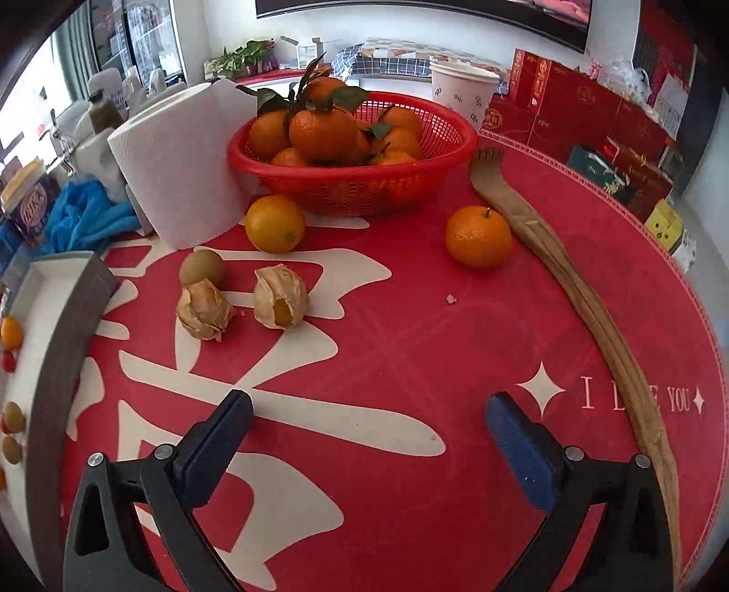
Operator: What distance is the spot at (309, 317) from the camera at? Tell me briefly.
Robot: That's 13.8 centimeters.
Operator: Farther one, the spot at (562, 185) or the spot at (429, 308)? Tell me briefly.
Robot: The spot at (562, 185), by depth.
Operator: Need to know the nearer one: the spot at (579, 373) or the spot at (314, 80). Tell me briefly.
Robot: the spot at (579, 373)
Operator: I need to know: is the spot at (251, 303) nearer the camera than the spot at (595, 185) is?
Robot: yes
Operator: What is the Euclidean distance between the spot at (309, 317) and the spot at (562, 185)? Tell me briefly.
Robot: I get 28.1 centimeters.
